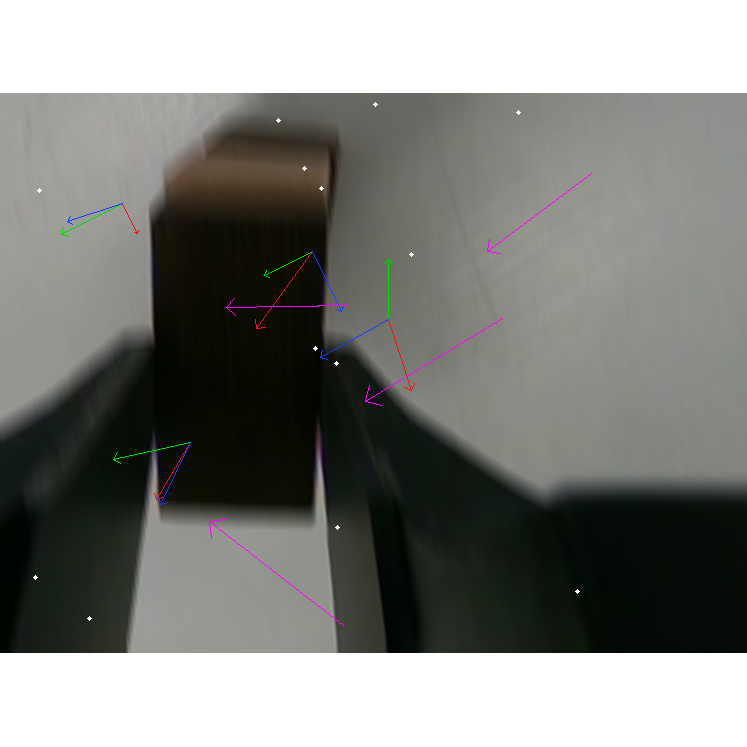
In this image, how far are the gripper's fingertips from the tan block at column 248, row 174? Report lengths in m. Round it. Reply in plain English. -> It measures 0.03 m.
